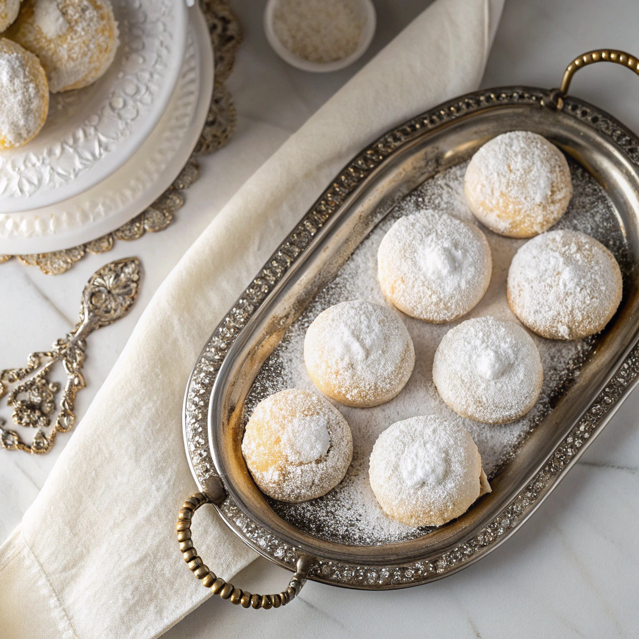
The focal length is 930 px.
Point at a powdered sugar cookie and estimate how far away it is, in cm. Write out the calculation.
Location: (425, 471)
Edges: (370, 463), (487, 480)
Size in the image = √((487 − 370)² + (480 − 463)²) = 118 px
True size ≈ 4.9 cm
Distance from the camera = focal length × true size / size in the image = 930 × 4.9 / 118 = 38.6 cm
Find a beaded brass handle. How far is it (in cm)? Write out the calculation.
Location: (221, 583)
Edges: (176, 525), (286, 603)
Size in the image = √((286 − 176)² + (603 − 525)²) = 135 px
True size ≈ 5.3 cm
Distance from the camera = focal length × true size / size in the image = 930 × 5.3 / 135 = 36.5 cm
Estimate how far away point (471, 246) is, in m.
0.411
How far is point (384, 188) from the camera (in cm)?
43.0
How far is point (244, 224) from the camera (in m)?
0.431
